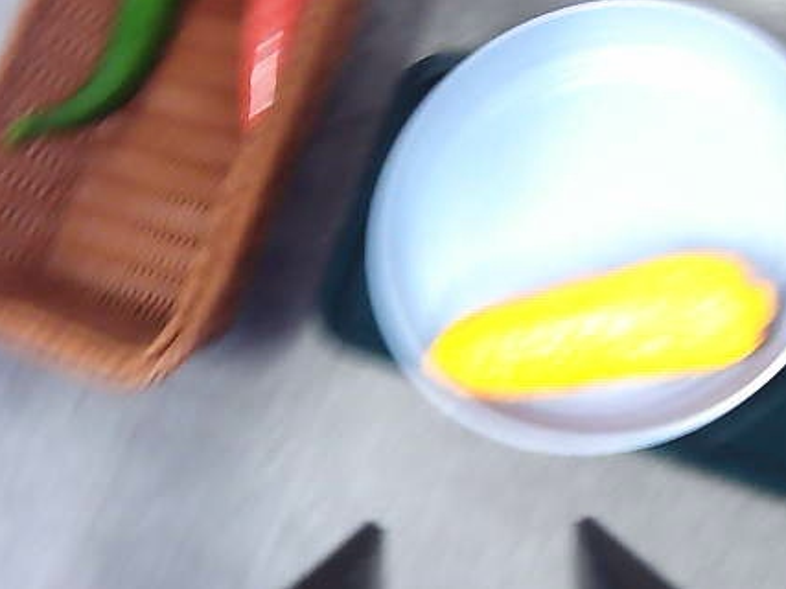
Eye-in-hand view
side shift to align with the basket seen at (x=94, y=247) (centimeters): left: 21
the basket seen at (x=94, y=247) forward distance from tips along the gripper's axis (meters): 0.35
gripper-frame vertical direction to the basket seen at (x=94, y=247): down
